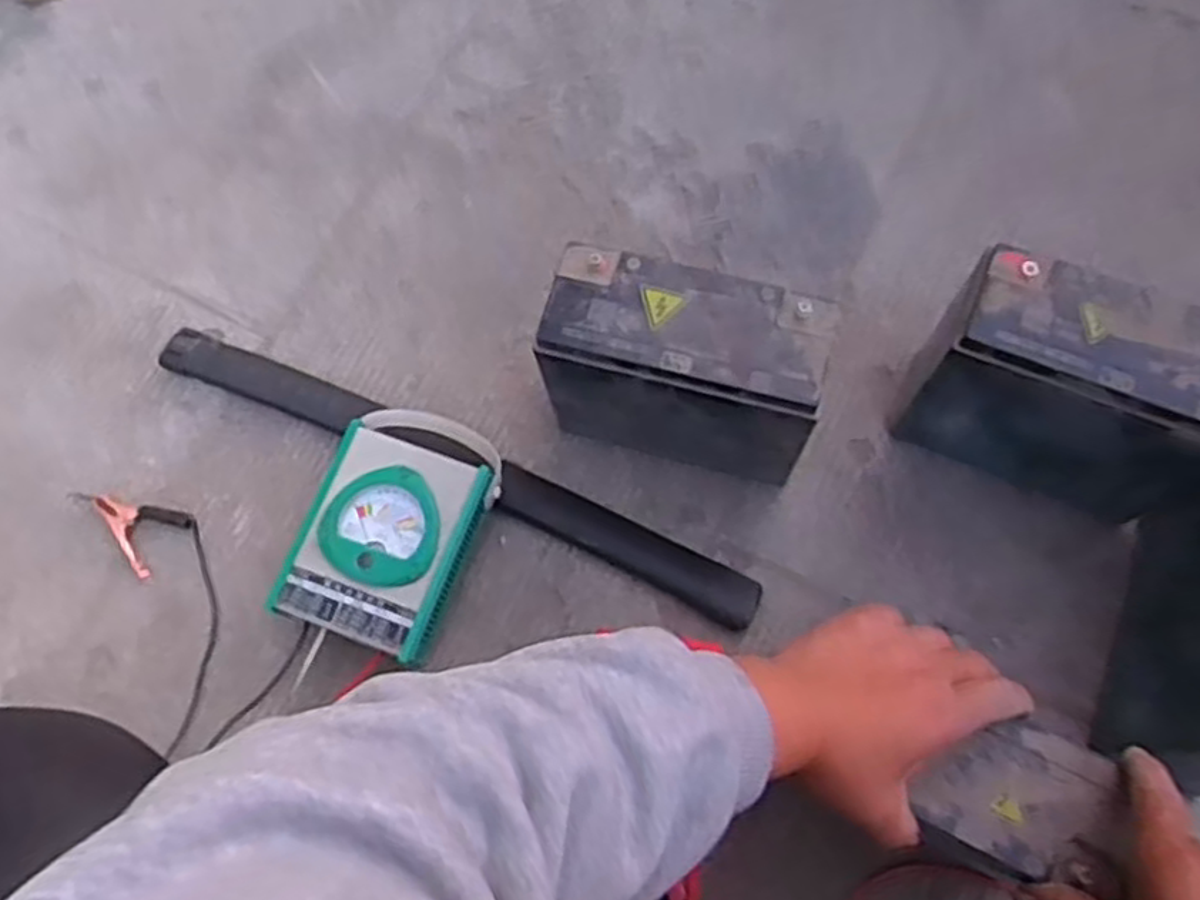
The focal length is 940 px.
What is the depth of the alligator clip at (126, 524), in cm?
70.4
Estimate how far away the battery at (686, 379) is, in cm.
62.0
